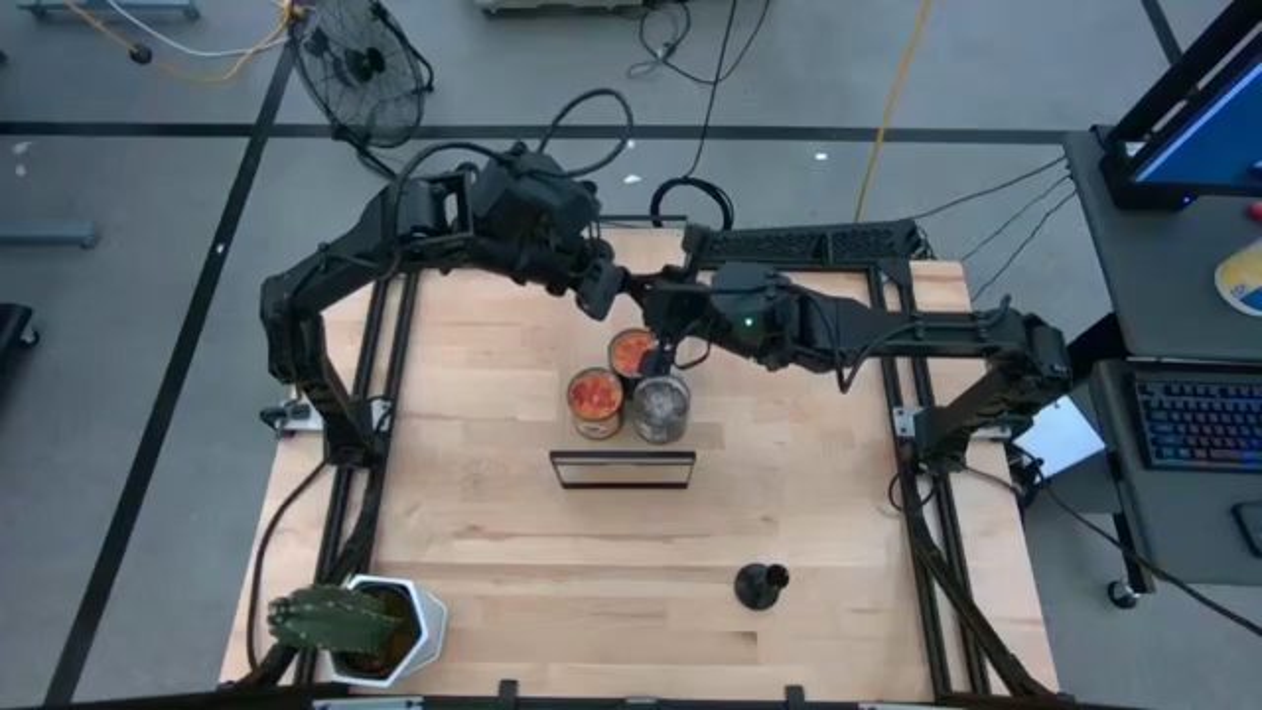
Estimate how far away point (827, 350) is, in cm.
63.8
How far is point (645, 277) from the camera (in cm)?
71.7
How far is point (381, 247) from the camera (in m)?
0.543
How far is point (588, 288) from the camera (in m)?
0.610
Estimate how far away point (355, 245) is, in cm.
57.4
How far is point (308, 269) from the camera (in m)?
0.601
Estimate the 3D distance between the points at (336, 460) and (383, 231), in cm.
52.9
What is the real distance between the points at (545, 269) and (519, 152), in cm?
12.3
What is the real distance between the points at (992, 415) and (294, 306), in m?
0.814
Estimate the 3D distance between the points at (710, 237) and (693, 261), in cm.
3.7
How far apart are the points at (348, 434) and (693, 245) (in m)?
0.569
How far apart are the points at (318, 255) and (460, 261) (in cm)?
13.8
